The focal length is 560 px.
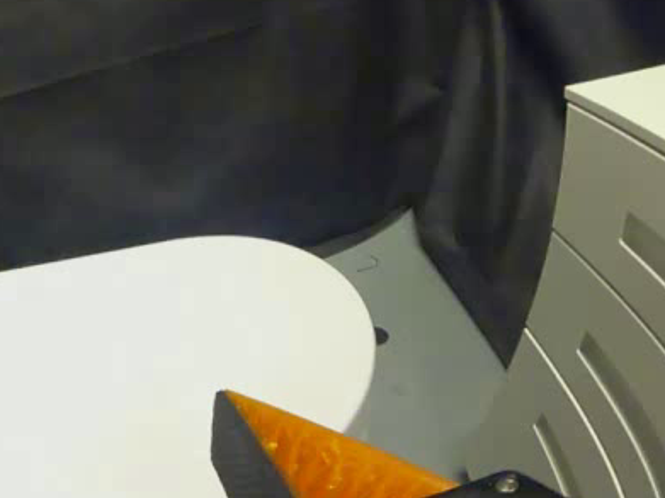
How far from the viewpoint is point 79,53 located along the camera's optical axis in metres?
0.878

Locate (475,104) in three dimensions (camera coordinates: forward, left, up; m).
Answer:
(1.092, -0.312, 0.311)

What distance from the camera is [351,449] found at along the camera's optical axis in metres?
0.128

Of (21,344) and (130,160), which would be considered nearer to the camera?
(21,344)

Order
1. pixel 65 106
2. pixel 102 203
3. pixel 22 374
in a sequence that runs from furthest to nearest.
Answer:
pixel 102 203, pixel 65 106, pixel 22 374

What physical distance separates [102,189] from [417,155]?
0.698 metres

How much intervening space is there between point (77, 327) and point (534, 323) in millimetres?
382

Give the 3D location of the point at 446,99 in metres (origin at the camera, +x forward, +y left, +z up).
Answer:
(1.157, -0.265, 0.344)

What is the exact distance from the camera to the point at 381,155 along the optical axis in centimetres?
123.5

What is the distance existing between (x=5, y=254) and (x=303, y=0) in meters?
0.868

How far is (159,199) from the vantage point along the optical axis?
1.089m

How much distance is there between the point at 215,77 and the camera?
3.267 ft

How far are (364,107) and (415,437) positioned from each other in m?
0.747

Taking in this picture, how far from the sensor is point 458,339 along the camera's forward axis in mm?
925

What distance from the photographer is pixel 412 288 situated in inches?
41.53

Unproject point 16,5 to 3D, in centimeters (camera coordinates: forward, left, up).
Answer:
(79.2, 53.9, 50.9)

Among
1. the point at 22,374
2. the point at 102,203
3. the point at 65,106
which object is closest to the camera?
the point at 22,374

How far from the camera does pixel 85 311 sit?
1.193ft

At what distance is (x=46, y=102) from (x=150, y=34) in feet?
0.820

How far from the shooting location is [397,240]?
3.897 feet

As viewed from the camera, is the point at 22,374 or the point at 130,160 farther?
the point at 130,160

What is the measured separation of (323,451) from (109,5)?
99.5 centimetres

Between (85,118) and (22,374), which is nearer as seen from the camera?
(22,374)
